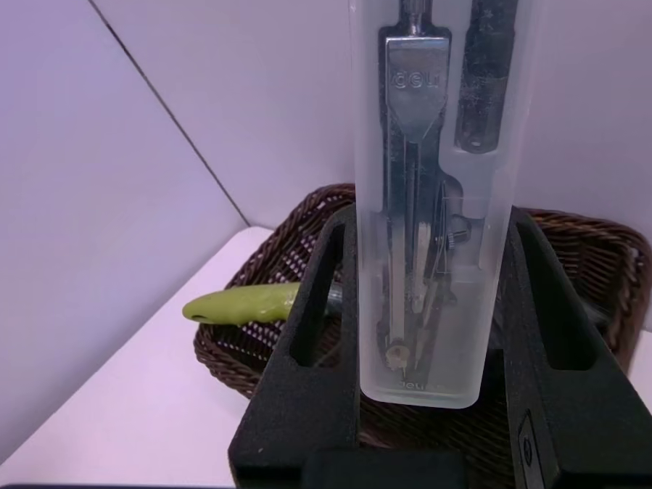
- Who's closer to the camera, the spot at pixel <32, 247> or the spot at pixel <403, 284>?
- the spot at pixel <403, 284>
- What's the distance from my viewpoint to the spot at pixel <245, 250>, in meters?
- approximately 0.633 m
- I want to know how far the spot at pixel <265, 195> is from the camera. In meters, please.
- approximately 0.584 m
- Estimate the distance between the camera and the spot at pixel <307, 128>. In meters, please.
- approximately 0.424 m
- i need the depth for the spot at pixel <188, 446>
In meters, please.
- approximately 0.440 m
